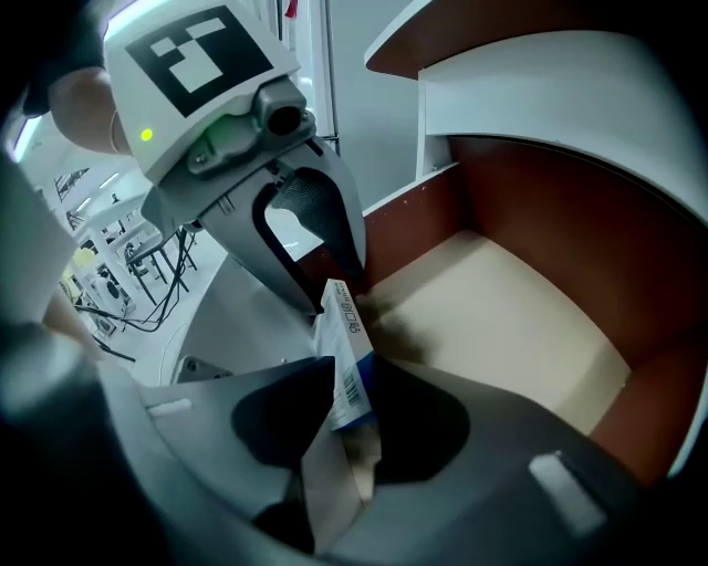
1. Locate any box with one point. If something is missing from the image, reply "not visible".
(x=345, y=355)
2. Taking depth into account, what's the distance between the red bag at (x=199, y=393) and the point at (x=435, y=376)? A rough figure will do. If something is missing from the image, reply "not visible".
not visible
